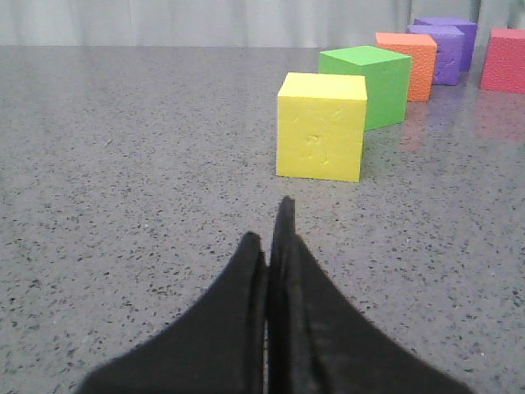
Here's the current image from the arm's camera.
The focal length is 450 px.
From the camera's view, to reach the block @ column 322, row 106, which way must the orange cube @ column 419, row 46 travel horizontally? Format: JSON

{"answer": "left"}

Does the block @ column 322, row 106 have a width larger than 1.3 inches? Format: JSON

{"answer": true}

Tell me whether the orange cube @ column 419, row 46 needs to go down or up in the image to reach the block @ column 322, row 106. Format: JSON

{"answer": "down"}

